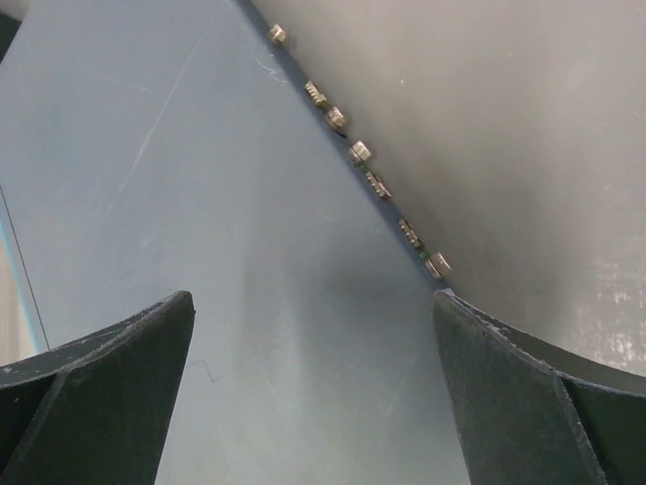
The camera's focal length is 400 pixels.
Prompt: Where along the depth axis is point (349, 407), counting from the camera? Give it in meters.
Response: Estimated at 0.169 m.

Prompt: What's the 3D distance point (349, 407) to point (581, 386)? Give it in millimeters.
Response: Close to 118 mm.

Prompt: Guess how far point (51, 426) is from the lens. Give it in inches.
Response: That's 2.7 in.

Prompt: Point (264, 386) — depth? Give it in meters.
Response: It's 0.192 m away.

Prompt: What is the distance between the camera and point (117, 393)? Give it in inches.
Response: The depth is 3.6 in.

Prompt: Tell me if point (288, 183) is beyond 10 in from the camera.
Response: no

